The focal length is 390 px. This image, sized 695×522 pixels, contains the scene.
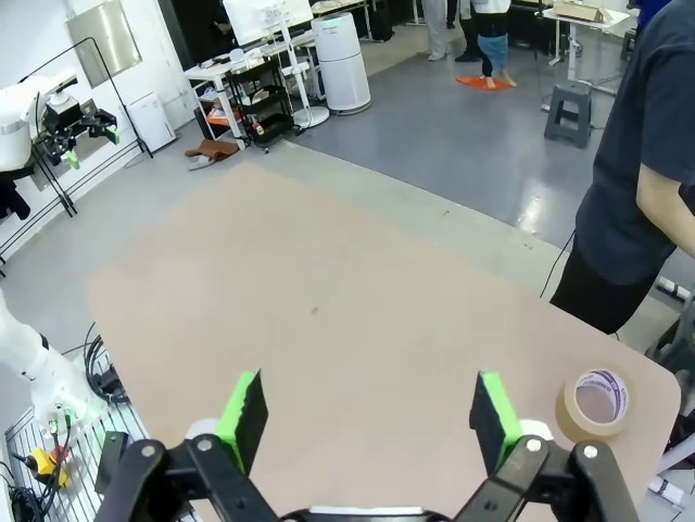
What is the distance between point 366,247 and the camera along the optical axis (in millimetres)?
742

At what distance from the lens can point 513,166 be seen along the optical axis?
2288 mm

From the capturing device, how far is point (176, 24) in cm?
301.1

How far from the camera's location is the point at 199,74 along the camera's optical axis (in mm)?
2783

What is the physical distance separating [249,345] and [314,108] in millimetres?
3085

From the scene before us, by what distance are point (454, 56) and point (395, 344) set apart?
4.451 meters

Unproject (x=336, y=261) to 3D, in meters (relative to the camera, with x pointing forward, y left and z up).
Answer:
(0.729, 0.022, 0.018)

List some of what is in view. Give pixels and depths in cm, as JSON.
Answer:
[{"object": "brown tape roll", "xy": [593, 405], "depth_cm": 44.1}]

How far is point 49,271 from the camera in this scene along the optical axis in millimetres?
2505

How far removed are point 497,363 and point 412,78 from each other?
12.231 ft

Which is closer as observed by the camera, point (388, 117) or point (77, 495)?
point (77, 495)

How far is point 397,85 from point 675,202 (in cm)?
356.5

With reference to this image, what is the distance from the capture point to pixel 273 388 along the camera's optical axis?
1.867 feet

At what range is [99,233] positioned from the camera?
105.98 inches

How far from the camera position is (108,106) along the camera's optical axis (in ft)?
10.259

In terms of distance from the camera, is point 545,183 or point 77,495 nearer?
point 77,495

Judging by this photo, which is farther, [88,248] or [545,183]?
[88,248]

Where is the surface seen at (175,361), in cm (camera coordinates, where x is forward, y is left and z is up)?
(64.0, 31.1, -16.3)
